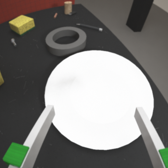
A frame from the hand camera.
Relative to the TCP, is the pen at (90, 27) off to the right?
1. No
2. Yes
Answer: 1
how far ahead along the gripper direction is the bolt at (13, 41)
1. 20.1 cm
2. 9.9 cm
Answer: 1
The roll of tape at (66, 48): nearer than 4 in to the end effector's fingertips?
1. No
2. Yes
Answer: 1
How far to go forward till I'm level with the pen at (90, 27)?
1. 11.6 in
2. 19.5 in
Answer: 1
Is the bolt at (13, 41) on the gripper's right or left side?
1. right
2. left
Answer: 2
